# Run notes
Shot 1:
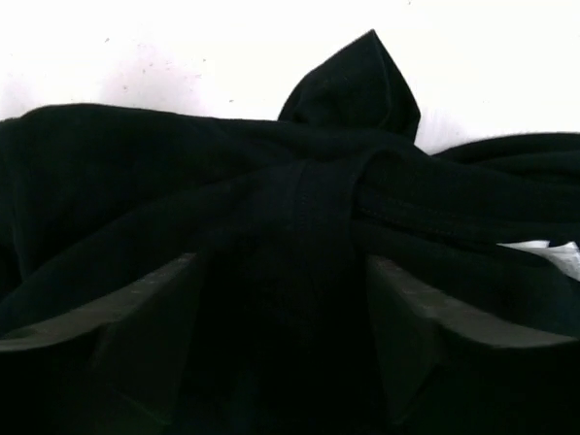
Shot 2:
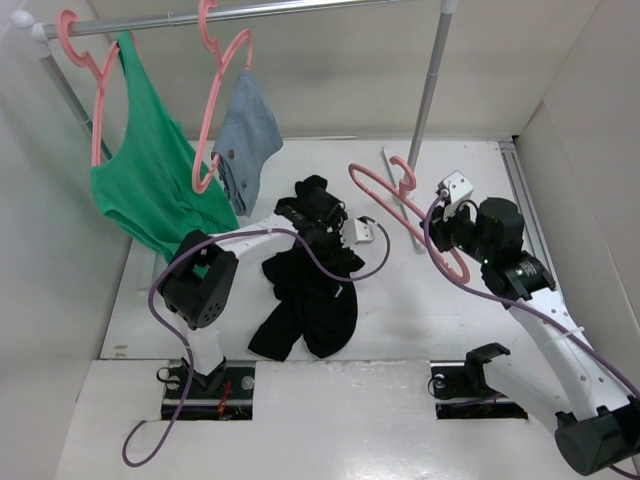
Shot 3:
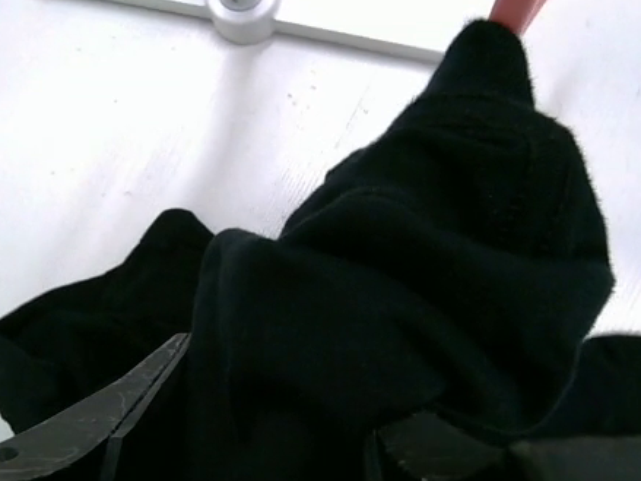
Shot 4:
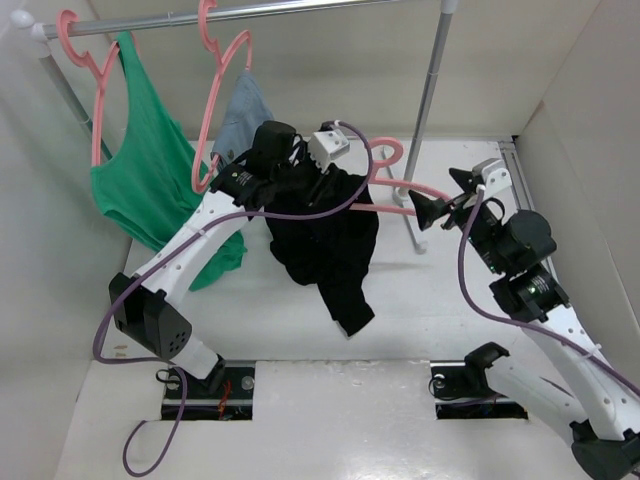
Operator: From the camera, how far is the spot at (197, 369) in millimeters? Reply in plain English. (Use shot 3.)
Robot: Looks like 123 millimeters.
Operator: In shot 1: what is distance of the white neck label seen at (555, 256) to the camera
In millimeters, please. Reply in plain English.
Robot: The camera is 139 millimeters from the white neck label seen at (555, 256).
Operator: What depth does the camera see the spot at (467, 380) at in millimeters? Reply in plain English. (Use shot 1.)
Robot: Around 64 millimeters.
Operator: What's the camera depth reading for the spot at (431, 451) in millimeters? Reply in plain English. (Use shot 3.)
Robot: Its depth is about 74 millimeters.
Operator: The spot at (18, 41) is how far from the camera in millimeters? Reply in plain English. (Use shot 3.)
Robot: Maybe 472 millimeters.
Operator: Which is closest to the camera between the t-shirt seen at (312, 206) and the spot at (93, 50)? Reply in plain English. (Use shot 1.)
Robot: The t-shirt seen at (312, 206) is nearer.
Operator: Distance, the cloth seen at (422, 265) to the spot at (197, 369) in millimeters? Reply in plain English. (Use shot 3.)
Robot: Somewhere around 53 millimeters.
